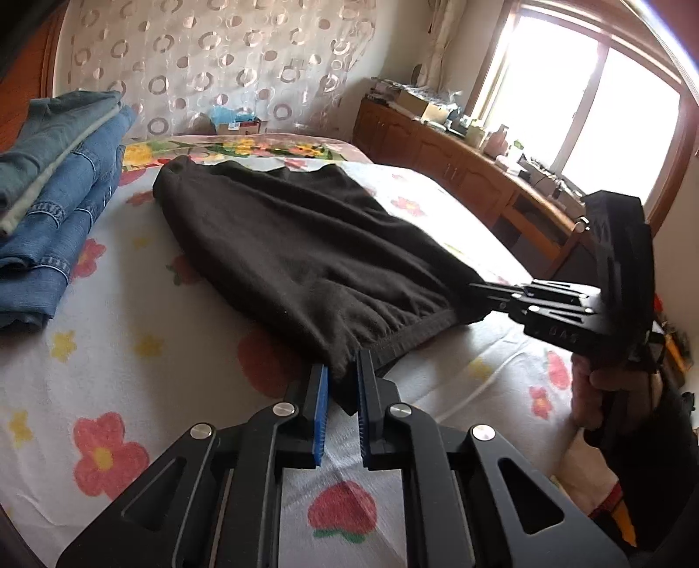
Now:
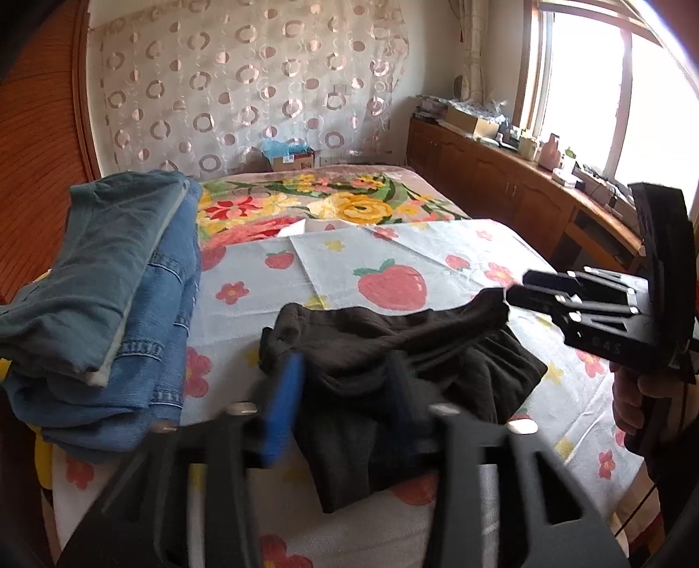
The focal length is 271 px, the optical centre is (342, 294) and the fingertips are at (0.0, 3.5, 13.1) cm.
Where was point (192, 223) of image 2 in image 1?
[117, 134]
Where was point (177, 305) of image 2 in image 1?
[86, 188]
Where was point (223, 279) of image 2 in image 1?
[135, 189]
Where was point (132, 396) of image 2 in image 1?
[25, 246]
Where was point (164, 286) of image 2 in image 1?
[79, 167]
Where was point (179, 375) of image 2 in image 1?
[72, 248]
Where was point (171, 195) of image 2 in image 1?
[106, 105]
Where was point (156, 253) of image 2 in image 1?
[81, 145]
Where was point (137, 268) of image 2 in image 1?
[62, 143]
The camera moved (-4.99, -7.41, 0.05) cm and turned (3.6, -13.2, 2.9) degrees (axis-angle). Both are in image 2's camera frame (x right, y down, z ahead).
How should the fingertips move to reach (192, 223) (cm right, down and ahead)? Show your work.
In image 1: (117, 134)
Lens distortion: too large to triangulate
Depth ≈ 22.7 cm
Right of the camera ≈ -14.6 cm
Down from the camera ≈ -6.9 cm
From the fingertips = (right, down, depth) − fingertips = (-14.6, -6.9, 22.7) − (0.0, 3.5, 13.1) = (-14.6, -10.4, 9.6) cm
Would closing now pinch that exact spot? no
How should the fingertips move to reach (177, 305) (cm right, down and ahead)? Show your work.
In image 1: (86, 188)
Lens distortion: too large to triangulate
Depth ≈ 17.7 cm
Right of the camera ≈ -12.5 cm
Down from the camera ≈ 0.8 cm
From the fingertips = (right, down, depth) − fingertips = (-12.5, 0.8, 17.7) − (0.0, 3.5, 13.1) = (-12.5, -2.7, 4.6) cm
Would closing now pinch that exact spot? no
